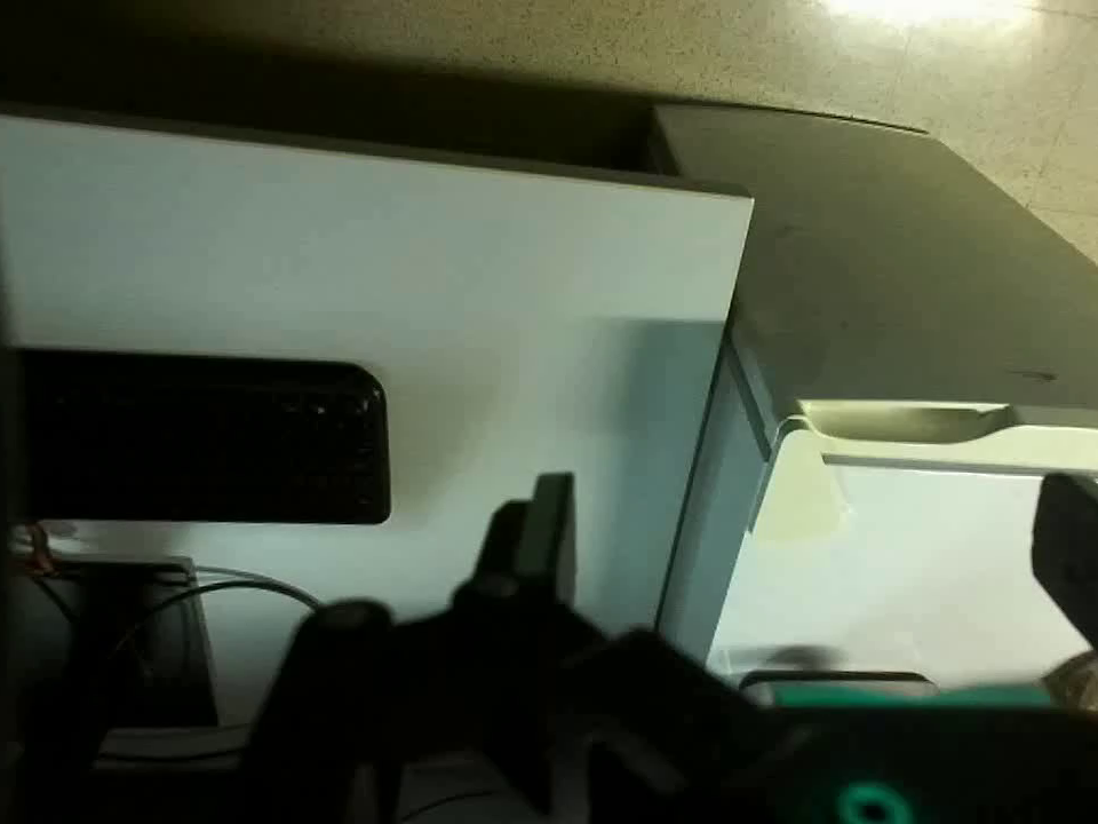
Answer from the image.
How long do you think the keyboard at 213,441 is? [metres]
0.310 m
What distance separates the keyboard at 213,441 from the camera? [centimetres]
75.2 cm
